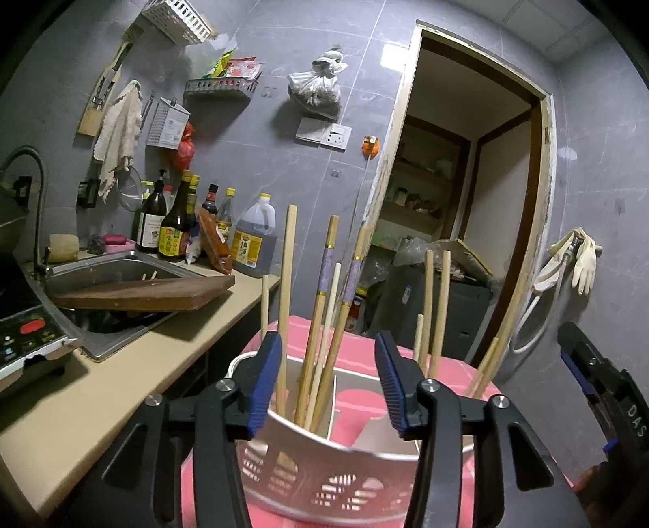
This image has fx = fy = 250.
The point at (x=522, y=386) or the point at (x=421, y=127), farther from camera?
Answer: Looks like the point at (x=421, y=127).
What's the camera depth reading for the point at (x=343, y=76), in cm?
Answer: 68.1 cm or so.
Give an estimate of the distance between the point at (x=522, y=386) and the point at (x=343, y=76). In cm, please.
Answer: Close to 139.4 cm.
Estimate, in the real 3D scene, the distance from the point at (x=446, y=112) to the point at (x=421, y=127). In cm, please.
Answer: Just about 28.7 cm.
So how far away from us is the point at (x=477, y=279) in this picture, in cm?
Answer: 124.1 cm from the camera.
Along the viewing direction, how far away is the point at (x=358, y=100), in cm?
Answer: I'd estimate 70.0 cm.
